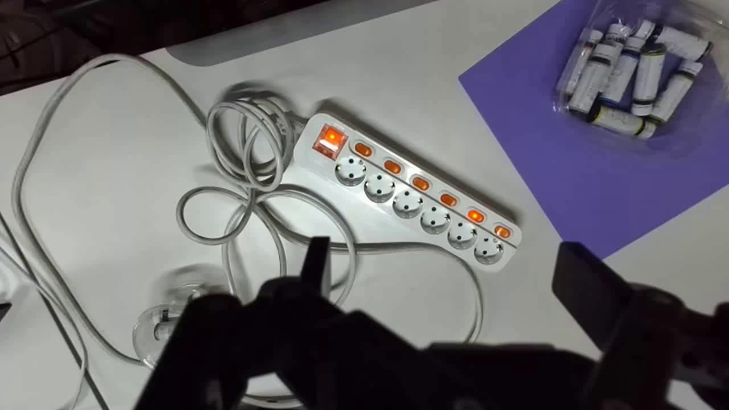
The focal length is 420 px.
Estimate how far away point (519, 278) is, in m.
0.607
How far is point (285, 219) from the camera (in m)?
0.582
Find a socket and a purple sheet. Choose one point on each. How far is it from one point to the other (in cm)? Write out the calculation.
Socket: pixel (408, 200), depth ≈ 54.7 cm
Purple sheet: pixel (613, 184), depth ≈ 56.1 cm
Difference across the image ≈ 27.7 cm
Depth difference = 56.1 - 54.7 = 1.4 cm
Distance = √(difference across the image² + depth difference²) = √(27.7² + 1.4²) = 27.7 cm
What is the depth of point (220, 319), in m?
0.102
